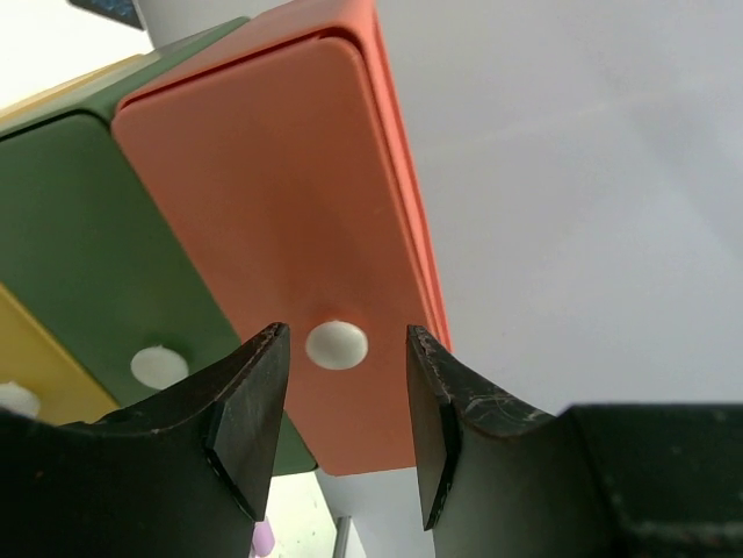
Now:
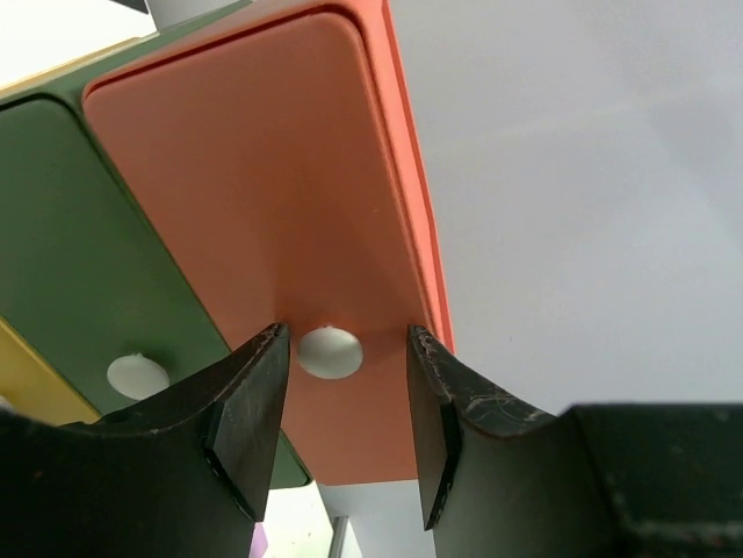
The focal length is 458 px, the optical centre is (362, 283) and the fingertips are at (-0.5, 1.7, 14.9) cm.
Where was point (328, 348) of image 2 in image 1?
[335, 340]
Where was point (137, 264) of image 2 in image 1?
[155, 262]
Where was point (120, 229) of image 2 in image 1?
[139, 230]
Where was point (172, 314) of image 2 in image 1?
[187, 307]
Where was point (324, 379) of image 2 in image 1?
[331, 370]
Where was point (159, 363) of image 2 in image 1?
[180, 353]
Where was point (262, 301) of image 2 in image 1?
[273, 298]
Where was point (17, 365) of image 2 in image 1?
[44, 359]
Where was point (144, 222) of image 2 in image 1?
[161, 223]
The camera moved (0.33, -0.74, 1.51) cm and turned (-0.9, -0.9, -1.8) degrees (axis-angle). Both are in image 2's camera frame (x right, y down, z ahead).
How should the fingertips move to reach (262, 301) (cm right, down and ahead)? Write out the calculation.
Same point in image 1: (273, 298)
Lens distortion: small
Without the rotation = (273, 298) rotated by (0.9, 0.9, 1.8) degrees = (280, 288)
Parallax in x = 280 − 262 = 18 px
Pixels from centre = 280 − 362 = -82 px
Depth = (focal length × move right − pixels from centre × move ahead) ÷ parallax = (458 × 0.33 − (-82) × 1.51) ÷ 18 = (151.14 − (-123.82)) ÷ 18 = 274.96 ÷ 18 = 15.3 cm
Right of the camera = (x − centre x) × depth ÷ focal length = (262 − 362) × 15.3 ÷ 458 = -3.3 cm
Down from the camera = (y − centre y) × depth ÷ focal length = (301 − 283) × 15.3 ÷ 458 = 0.6 cm
Offset = (right, down, depth) − fingertips = (-3.3, 0.6, 15.3) − (-0.5, 1.7, 14.9) = (-2.8, -1.1, 0.4) cm
Would the fingertips close on that exact spot? maybe
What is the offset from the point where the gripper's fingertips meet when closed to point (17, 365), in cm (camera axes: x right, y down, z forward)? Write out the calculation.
Same point in image 1: (44, 359)
Lens distortion: small
Without the rotation = (44, 359) rotated by (0.9, 0.9, 1.8) degrees = (53, 341)
Parallax in x = 53 − 17 = 36 px
Pixels from centre = 53 − 362 = -309 px
Depth = (focal length × move right − pixels from centre × move ahead) ÷ parallax = (458 × 0.33 − (-309) × 1.51) ÷ 36 = (151.14 − (-466.59)) ÷ 36 = 617.73 ÷ 36 = 17.2 cm
Right of the camera ≈ -13.2 cm
Down from the camera ≈ 3.1 cm
Offset = (right, down, depth) − fingertips = (-13.2, 3.1, 17.2) − (-0.5, 1.7, 14.9) = (-12.7, 1.4, 2.3) cm
Would the fingertips close on that exact spot? no
